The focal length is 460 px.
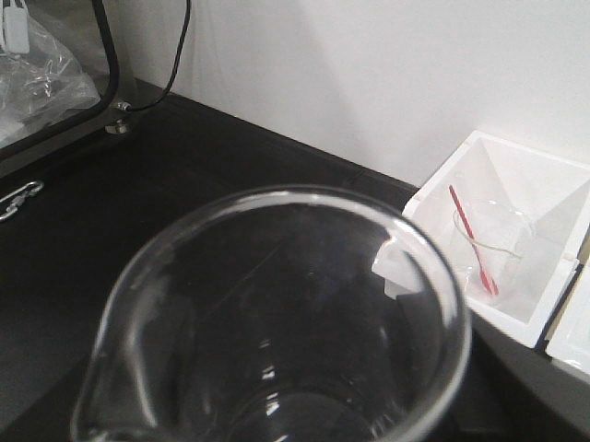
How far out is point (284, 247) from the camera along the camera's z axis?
0.356 feet

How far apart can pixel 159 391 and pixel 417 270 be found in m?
0.059

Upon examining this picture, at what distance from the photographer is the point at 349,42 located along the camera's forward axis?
24.11 inches

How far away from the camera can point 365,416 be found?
108 millimetres

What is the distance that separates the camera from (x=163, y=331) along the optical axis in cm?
9.7

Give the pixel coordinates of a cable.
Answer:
[178,56]

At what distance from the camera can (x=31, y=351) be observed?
46.3 centimetres

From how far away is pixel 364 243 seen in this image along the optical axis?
106mm

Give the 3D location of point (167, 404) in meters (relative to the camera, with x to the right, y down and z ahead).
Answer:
(-0.025, 0.040, 0.092)

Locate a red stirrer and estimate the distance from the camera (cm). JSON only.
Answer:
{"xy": [476, 241], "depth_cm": 47.3}

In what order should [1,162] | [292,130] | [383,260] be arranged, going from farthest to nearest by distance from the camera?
[292,130]
[1,162]
[383,260]

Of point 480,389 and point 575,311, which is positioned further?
point 575,311

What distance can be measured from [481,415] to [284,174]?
2.032ft

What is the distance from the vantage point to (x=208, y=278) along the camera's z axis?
0.107m

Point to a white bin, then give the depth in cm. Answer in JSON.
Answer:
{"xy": [535, 184], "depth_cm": 54.0}

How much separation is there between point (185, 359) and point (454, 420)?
5.5cm

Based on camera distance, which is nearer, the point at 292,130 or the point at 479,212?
the point at 479,212

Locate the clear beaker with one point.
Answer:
[276,322]

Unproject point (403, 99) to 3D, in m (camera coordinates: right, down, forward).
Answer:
(0.145, -0.140, 0.606)

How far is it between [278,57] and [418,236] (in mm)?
643

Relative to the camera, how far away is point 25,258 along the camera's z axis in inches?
22.14
